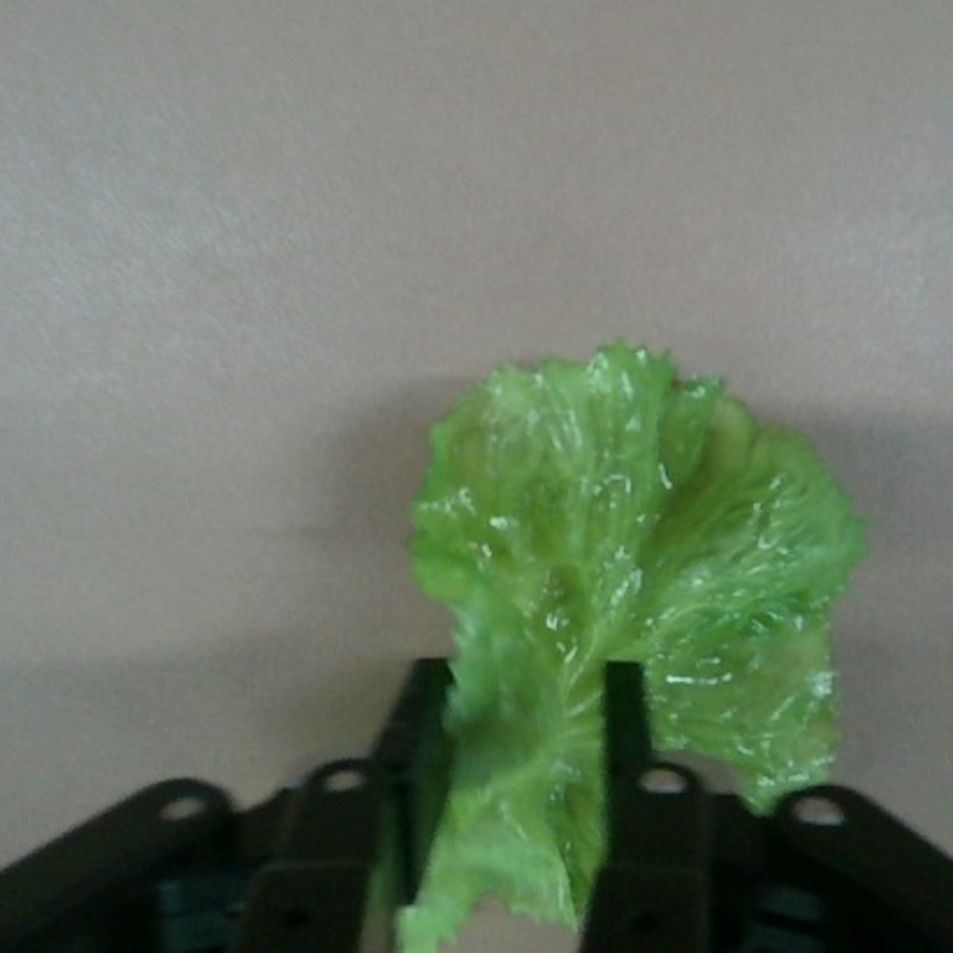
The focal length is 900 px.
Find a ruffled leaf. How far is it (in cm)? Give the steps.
Position in the image: (631, 580)
Endpoints: (455, 645), (830, 660)
Apparent size = √((830 - 455)² + (660 - 645)²) = 375 px
True size ≈ 7.4 cm
Distance from the camera = focal length · true size / apparent size = 900 · 7.4 / 375 = 17.8 cm
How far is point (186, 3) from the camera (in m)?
0.184
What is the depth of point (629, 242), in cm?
20.0
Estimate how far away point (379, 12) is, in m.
0.190
